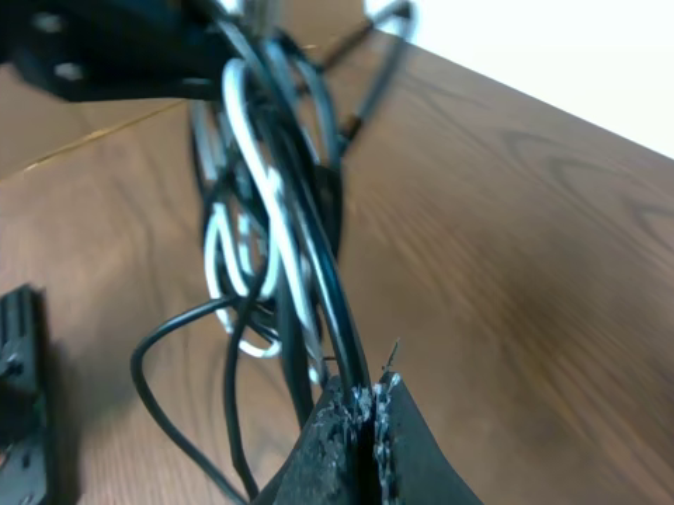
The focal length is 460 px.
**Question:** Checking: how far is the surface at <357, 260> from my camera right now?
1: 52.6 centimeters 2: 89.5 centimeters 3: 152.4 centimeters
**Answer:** 1

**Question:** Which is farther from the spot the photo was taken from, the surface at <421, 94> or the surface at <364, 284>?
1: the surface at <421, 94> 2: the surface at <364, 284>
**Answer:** 1

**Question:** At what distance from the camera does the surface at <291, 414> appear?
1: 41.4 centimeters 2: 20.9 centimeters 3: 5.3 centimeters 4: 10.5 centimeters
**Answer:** 1

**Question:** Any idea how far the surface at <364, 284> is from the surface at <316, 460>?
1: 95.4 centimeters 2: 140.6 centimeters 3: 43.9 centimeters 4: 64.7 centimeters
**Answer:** 3

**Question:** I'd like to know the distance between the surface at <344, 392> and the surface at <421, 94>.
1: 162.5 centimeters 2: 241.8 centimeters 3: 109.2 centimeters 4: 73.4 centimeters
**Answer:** 4

